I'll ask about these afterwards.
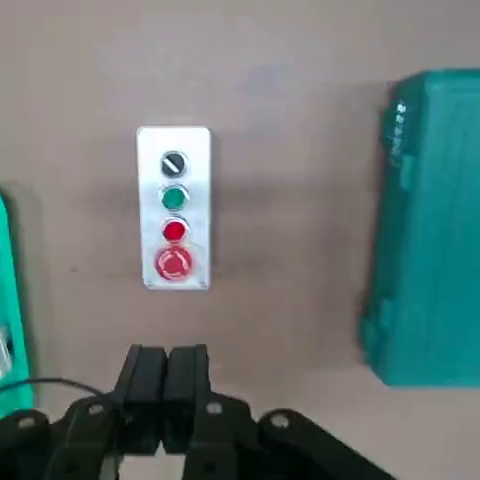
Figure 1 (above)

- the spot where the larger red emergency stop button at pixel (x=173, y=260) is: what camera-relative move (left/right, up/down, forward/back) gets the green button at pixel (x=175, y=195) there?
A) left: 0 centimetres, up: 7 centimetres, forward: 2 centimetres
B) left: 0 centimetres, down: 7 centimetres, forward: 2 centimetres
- B
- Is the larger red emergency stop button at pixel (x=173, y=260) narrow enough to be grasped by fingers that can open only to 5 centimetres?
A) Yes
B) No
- A
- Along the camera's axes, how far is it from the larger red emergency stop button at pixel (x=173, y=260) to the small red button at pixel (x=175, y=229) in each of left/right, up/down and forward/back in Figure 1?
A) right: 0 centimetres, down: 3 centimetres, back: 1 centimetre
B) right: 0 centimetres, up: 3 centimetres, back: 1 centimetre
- B
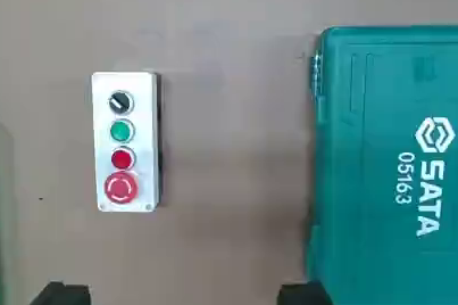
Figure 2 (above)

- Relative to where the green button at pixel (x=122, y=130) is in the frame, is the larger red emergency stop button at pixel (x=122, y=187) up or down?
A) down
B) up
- A
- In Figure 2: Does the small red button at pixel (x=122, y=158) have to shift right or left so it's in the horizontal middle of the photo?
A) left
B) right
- B
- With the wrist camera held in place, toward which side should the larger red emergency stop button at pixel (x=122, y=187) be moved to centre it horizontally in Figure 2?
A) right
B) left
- A
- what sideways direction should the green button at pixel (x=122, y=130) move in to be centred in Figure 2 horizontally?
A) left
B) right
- B
